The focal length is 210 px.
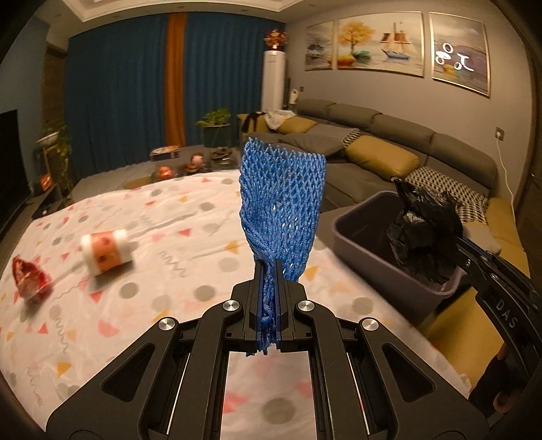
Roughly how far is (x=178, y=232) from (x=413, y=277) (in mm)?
374

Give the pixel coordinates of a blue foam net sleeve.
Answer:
(283, 199)

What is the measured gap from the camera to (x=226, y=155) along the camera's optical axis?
0.92 m

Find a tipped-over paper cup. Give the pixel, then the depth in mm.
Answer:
(106,252), 224 mm

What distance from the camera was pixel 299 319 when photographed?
7.3 cm

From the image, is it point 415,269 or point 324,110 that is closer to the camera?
point 415,269

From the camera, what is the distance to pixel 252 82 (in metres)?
2.87

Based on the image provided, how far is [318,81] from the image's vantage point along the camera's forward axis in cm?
237.0

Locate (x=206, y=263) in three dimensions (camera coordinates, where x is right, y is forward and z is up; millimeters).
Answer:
(-92, 292, -71)

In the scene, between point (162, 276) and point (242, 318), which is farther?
point (162, 276)

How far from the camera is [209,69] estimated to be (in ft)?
8.03

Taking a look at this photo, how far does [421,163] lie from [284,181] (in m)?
1.77

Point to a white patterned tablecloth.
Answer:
[189, 216]

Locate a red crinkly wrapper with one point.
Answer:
(29, 277)

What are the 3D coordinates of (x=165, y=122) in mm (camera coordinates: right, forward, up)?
(-1522, 2552, 1381)

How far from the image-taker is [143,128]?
241.9 centimetres

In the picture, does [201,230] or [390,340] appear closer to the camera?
[390,340]

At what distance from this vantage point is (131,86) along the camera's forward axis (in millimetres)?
1996

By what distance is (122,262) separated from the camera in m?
0.25

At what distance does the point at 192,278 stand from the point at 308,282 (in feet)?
0.53

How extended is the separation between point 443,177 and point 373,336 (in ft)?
5.06
